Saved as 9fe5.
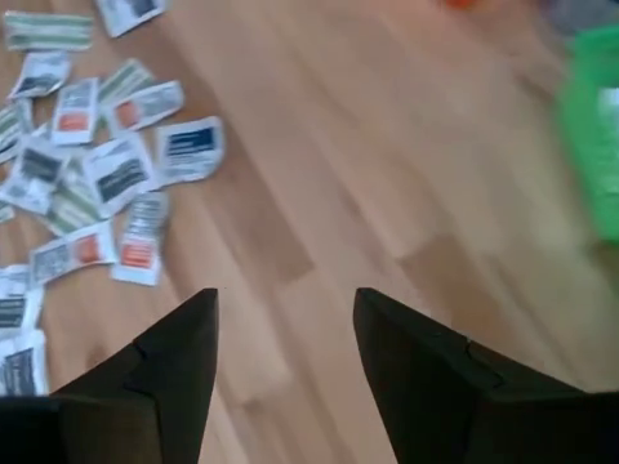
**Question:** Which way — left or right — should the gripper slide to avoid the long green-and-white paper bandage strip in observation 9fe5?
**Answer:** Right.

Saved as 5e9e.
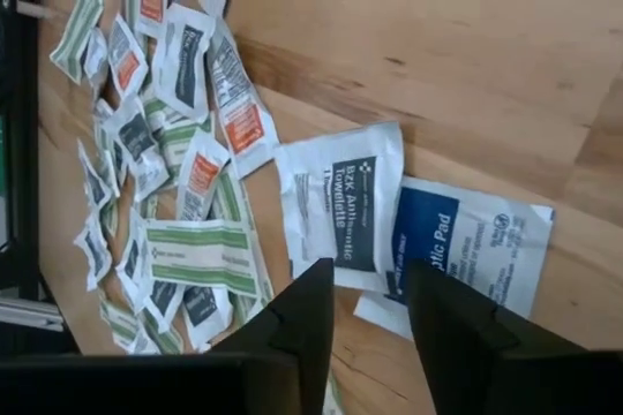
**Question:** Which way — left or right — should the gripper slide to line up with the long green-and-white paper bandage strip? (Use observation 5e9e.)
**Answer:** Left.

